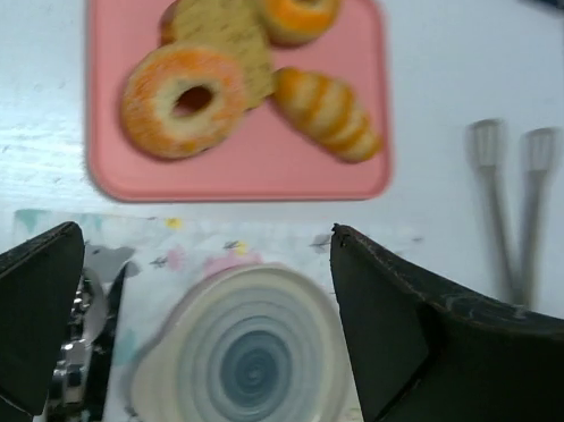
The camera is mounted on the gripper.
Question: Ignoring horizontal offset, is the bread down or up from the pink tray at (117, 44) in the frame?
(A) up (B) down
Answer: (B)

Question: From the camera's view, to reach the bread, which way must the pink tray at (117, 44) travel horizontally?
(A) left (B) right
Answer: (B)

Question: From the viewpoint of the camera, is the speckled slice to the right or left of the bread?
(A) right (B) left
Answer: (B)

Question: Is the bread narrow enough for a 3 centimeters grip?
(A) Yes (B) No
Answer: (B)

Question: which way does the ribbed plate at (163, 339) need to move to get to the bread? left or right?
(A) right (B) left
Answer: (A)

